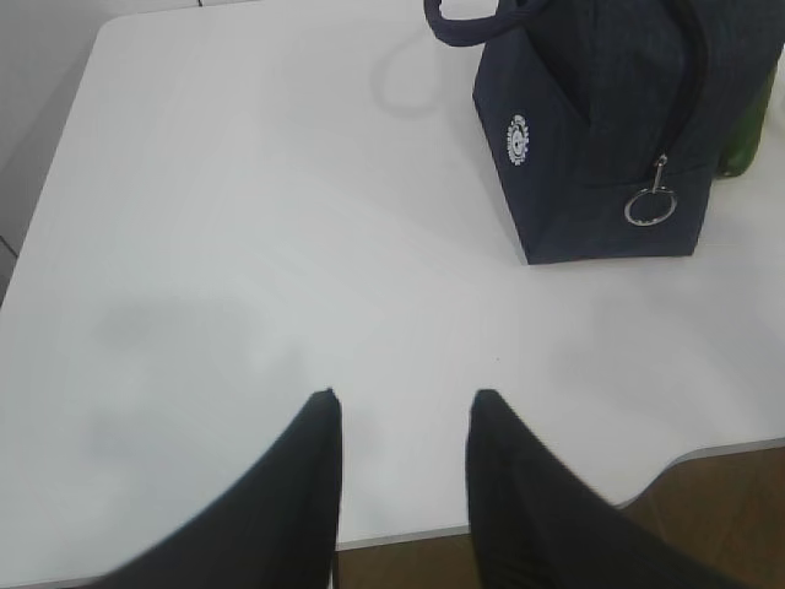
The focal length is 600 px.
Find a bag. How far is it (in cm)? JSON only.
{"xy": [608, 101], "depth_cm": 34.2}
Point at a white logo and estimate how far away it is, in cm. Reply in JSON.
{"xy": [519, 129], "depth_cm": 44.2}
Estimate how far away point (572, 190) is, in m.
0.384
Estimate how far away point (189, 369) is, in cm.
41.9
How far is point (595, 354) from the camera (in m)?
0.401
